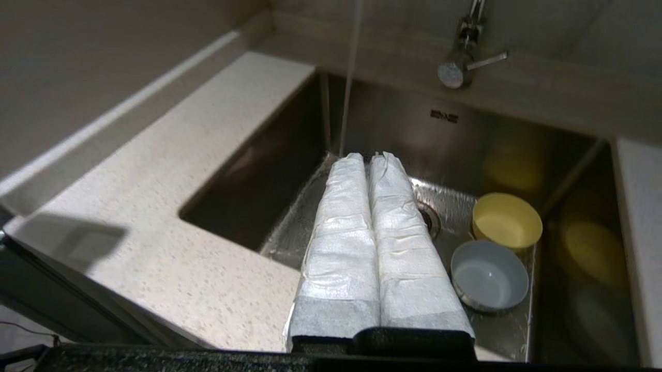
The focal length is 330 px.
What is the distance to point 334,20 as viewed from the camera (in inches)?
26.45

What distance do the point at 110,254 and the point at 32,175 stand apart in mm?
154

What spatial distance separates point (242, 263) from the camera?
37.0 cm

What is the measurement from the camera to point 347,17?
65.8cm

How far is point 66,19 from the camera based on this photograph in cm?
40.1

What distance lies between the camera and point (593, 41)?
20.34 inches

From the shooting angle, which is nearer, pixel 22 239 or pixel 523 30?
pixel 22 239

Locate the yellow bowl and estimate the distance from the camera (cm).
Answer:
[506, 220], 64.2 cm

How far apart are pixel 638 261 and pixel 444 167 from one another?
360 mm

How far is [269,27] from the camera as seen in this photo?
2.389ft

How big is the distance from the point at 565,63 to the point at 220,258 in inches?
24.30

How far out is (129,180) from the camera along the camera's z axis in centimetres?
45.6

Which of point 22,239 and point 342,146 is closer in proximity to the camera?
point 22,239

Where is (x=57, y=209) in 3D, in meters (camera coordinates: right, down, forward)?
(-0.353, 0.027, 0.422)

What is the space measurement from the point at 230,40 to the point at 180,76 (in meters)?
0.142

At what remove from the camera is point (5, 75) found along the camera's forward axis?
0.368m

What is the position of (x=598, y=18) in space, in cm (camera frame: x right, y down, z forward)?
(40.1, -25.7, 49.6)
